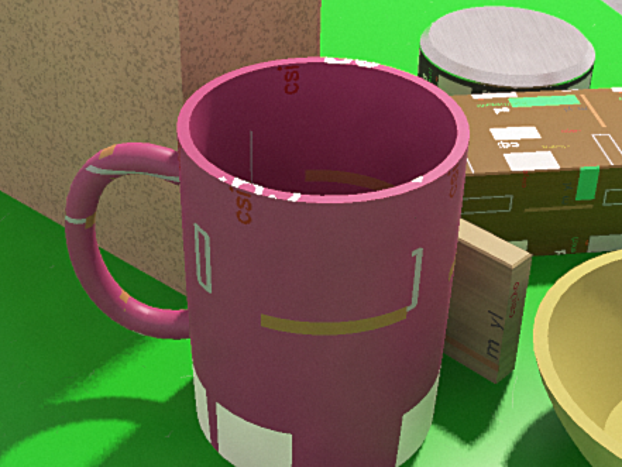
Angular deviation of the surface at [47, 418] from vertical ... 90 degrees
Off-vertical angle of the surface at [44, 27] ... 0 degrees
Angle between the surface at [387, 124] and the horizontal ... 90 degrees
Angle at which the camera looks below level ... 35 degrees
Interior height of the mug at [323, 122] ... 4.1 inches
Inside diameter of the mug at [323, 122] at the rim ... 3.1 inches
